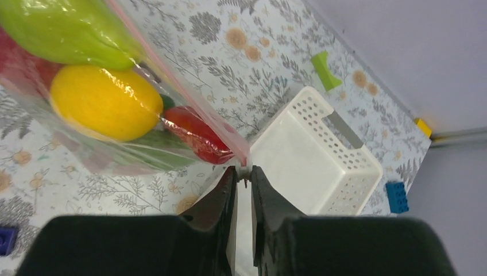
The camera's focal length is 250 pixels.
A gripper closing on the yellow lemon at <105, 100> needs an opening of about 5.5 cm.
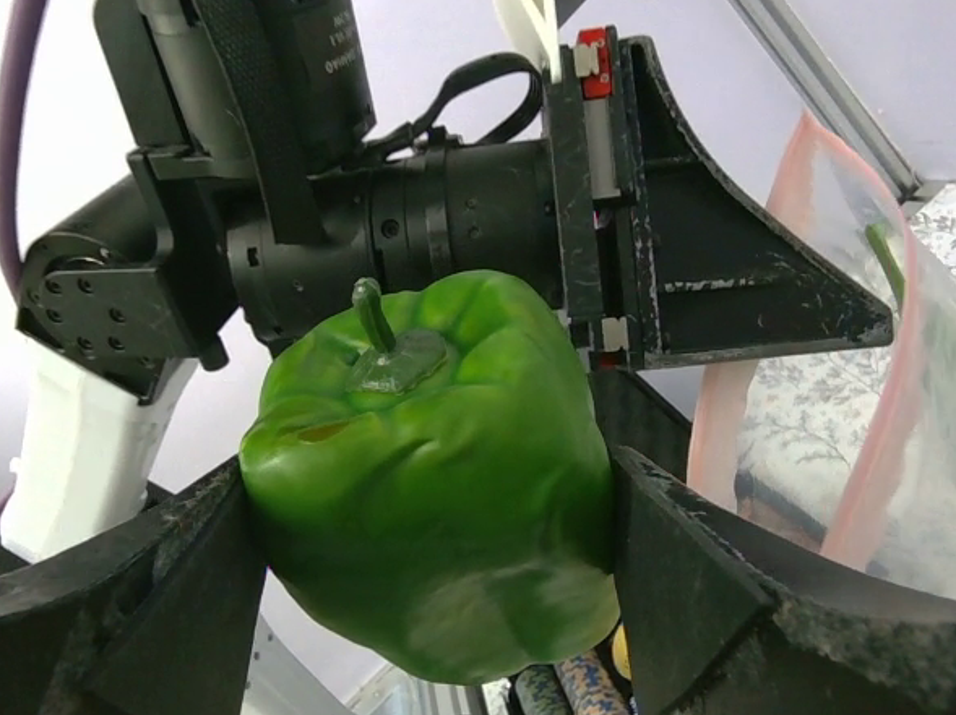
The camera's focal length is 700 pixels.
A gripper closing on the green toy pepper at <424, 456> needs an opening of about 6.4 cm.
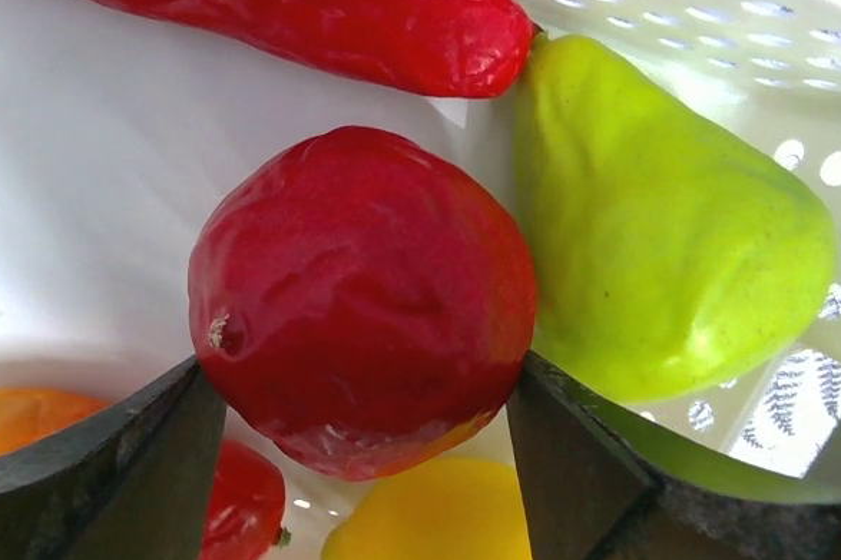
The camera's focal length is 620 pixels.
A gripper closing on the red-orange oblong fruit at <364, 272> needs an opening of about 6.5 cm.
